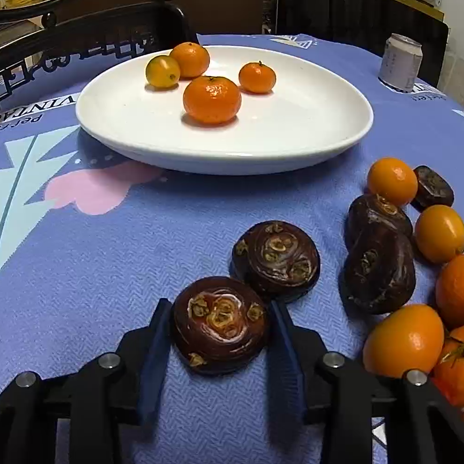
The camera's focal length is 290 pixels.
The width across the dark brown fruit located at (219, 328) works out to 38 mm.
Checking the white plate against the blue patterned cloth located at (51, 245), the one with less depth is the blue patterned cloth.
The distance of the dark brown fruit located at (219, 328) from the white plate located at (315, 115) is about 222 mm.
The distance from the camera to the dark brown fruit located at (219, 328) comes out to 102 mm.
